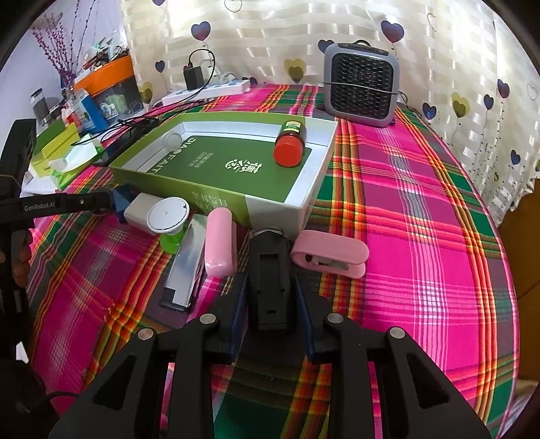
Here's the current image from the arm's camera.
Operator: If the camera rolled a full turn around its lens axis, which side of the image would the grey heater be on, right or left?
Robot: right
Operator: If the arm must approach the grey heater from the side without crossing over the silver stapler at (187, 267) in the image, should it come from the left or right?
Robot: right
Operator: Pulling a blind down over this picture from the top, which disappears first: the black stapler at (271, 270) or the grey heater?
Robot: the grey heater
